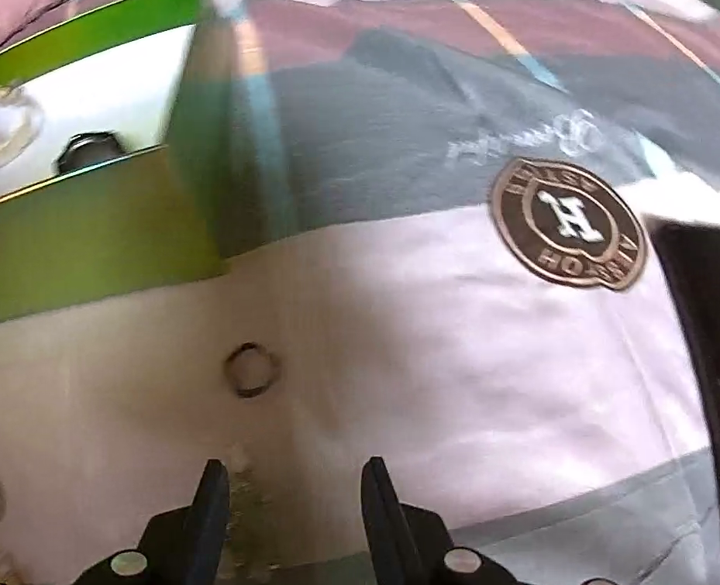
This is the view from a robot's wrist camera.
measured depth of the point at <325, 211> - 21.6 centimeters.
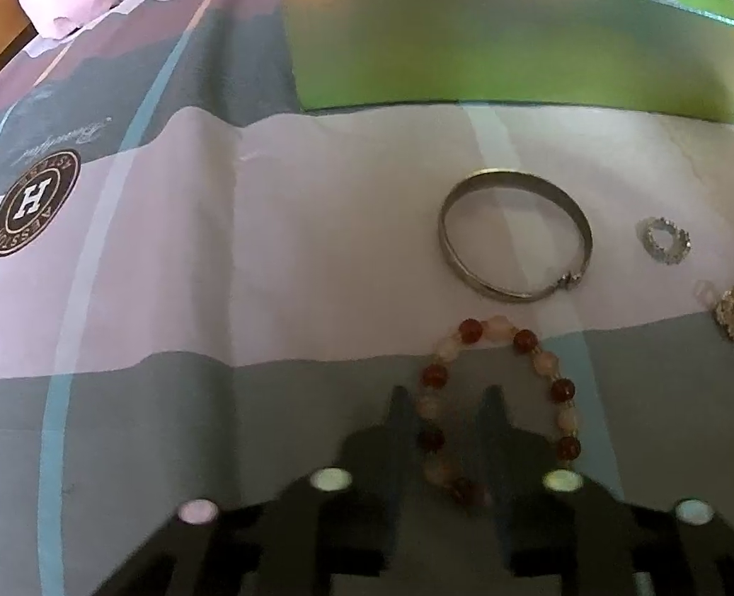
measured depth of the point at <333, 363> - 14.2 centimeters.
